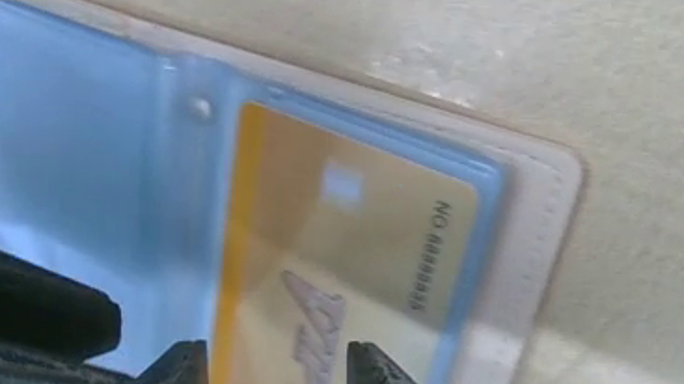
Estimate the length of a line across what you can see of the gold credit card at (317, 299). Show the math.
True size ≈ 5.5 cm
Edge pixels: (220, 273), (441, 333)
Size in the image = √((441 - 220)² + (333 - 273)²) = 229 px
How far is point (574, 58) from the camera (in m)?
0.139
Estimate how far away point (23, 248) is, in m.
0.228
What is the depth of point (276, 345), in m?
0.199
